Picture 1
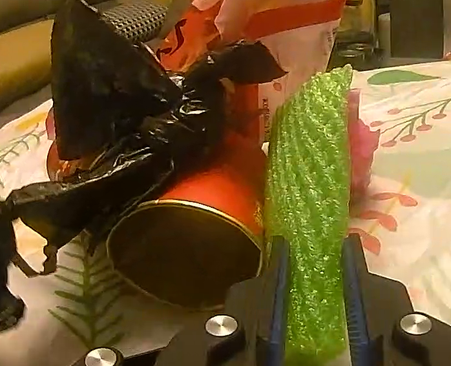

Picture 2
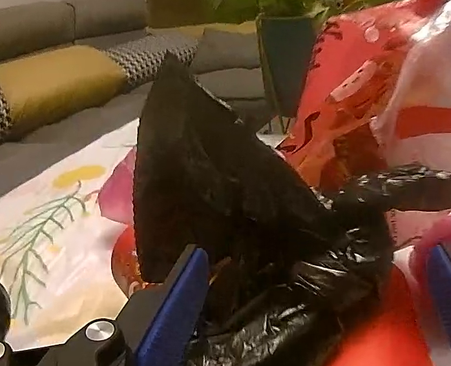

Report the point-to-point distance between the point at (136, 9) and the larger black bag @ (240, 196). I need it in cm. 239.9
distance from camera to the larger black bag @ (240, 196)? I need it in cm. 14.4
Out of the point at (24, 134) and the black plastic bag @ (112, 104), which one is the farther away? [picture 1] point at (24, 134)
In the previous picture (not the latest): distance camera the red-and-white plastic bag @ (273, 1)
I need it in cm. 19.3
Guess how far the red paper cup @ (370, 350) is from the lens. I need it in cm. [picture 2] 11.8
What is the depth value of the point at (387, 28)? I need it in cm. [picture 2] 15.2
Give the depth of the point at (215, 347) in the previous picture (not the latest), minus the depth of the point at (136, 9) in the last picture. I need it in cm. -215.7
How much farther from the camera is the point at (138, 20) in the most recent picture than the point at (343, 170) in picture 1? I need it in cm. 212.2
